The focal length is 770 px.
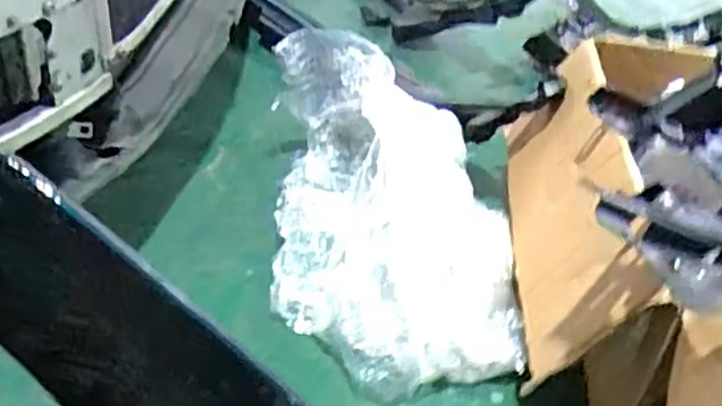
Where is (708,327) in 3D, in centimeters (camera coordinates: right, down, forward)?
(35.3, 12.6, 78.0)

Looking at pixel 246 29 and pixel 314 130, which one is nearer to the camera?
pixel 314 130

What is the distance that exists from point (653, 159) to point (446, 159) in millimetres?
311

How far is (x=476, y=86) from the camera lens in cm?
169.9

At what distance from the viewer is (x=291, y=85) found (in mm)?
1472

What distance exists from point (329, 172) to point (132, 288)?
3.620 feet

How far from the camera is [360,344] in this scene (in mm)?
1041

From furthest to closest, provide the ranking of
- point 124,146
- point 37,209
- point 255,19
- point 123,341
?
point 255,19 → point 124,146 → point 123,341 → point 37,209

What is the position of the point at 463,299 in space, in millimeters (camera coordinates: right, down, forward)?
(143, 134, 1072)

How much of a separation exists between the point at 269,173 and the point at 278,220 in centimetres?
21.5

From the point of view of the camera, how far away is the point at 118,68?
1.100 metres

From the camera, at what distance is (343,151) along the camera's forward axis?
1.422 m

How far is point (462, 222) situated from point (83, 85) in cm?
55.5

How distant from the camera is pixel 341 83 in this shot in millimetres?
1379

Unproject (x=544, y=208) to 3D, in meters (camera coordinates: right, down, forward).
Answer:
(0.269, 0.008, 1.130)

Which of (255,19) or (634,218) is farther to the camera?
(255,19)

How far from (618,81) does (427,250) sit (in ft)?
1.860

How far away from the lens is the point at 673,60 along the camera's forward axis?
1.344m

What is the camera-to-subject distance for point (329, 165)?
143.7 cm

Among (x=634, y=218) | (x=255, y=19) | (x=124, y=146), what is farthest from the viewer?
(x=255, y=19)

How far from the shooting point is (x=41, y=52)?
95.4cm

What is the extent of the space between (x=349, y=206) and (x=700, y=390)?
61.1 cm

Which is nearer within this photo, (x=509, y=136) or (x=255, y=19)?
(x=509, y=136)
